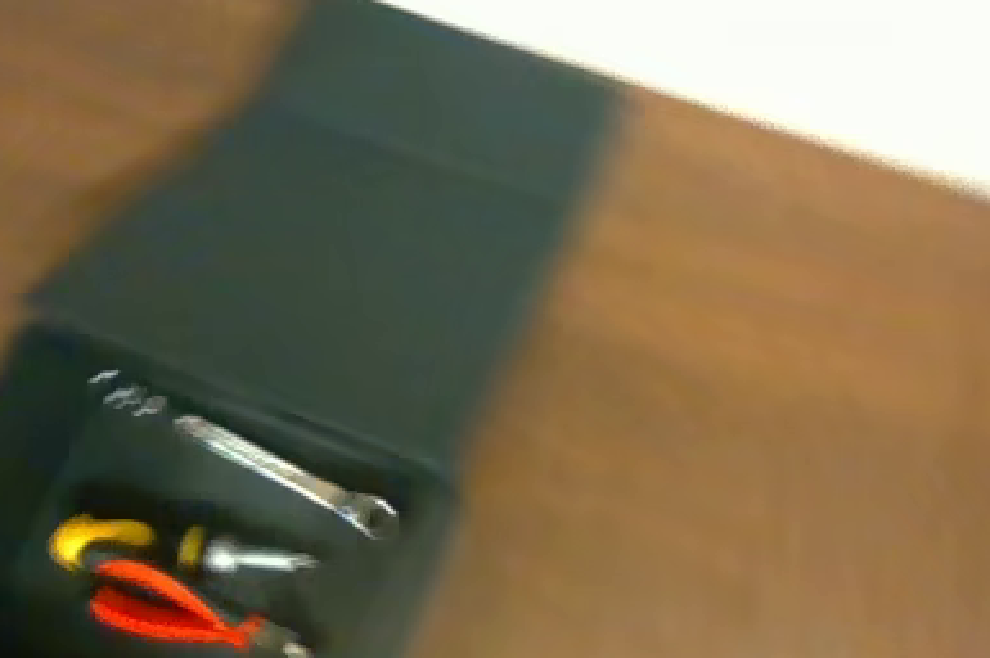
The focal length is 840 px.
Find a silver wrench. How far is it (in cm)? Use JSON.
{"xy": [361, 507], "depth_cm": 41.2}
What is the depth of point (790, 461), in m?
0.428
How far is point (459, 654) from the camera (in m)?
0.407
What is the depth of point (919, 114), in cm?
43.0
